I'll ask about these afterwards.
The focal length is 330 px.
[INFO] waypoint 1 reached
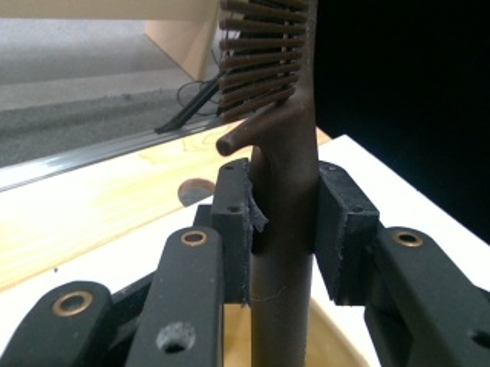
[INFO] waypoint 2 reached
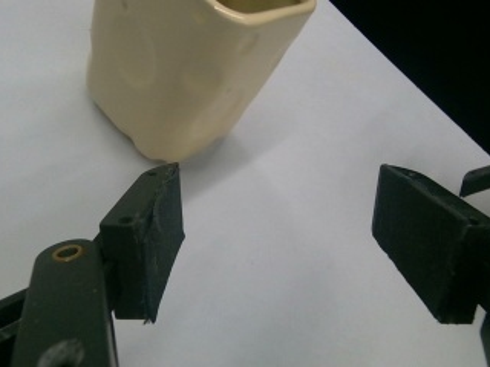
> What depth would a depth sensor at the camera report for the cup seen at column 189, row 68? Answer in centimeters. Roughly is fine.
14cm.
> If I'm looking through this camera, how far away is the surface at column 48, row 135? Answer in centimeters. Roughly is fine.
18cm.
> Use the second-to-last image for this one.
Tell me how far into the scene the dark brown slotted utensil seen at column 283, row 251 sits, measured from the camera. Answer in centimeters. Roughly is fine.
9cm.
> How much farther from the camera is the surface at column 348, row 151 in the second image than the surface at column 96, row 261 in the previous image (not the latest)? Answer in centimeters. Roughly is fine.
7cm.
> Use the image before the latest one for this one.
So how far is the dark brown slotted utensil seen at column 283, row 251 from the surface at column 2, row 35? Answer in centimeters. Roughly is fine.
200cm.
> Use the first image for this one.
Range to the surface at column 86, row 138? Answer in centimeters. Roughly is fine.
127cm.
